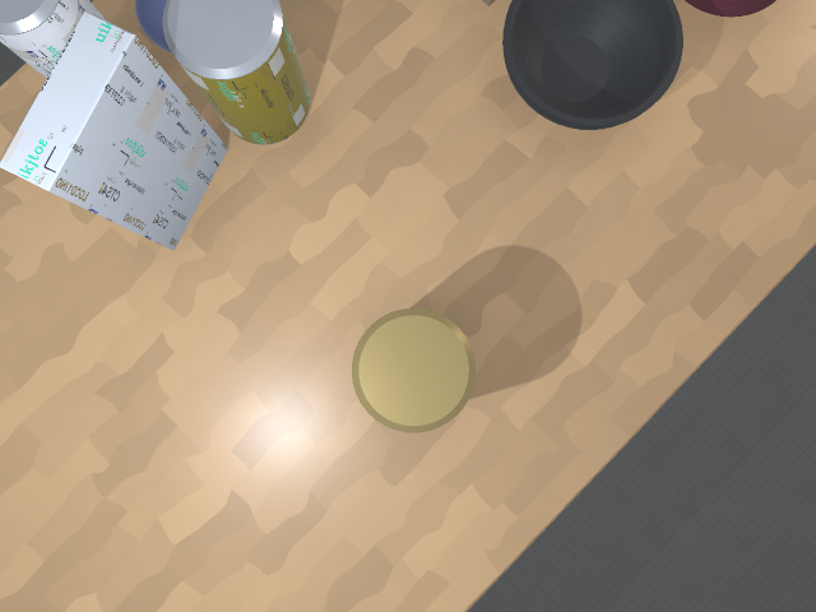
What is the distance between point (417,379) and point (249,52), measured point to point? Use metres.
0.199
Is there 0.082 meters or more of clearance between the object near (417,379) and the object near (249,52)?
Yes.
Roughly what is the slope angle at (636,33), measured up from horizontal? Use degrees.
51
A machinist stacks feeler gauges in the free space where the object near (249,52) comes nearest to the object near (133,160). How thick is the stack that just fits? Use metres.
0.010
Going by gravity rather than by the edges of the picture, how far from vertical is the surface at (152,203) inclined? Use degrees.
0
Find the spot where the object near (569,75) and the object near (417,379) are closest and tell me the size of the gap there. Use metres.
0.155
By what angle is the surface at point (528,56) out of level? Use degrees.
42
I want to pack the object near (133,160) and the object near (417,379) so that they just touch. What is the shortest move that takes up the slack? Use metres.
0.154
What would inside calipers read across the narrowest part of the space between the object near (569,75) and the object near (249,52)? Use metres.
0.134
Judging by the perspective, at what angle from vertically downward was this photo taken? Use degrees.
5
